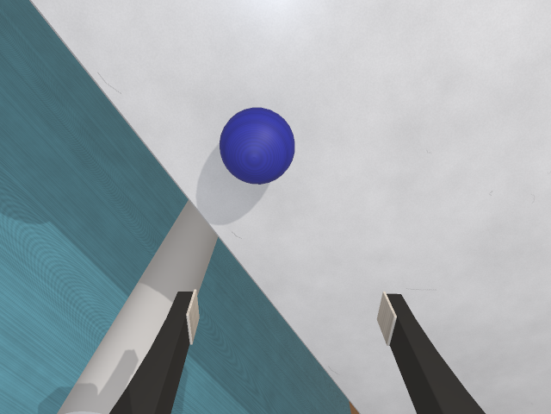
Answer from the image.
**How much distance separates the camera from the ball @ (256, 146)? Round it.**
~6 in

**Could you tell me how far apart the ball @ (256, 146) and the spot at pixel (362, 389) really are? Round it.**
~10 in

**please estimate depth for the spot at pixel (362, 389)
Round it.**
~12 in

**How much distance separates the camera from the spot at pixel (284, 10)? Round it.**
~6 in

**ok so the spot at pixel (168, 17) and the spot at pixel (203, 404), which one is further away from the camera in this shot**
the spot at pixel (203, 404)

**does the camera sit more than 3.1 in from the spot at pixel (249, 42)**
yes

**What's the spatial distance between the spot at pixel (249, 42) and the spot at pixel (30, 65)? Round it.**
~27 in

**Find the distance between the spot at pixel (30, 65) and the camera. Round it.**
~25 in

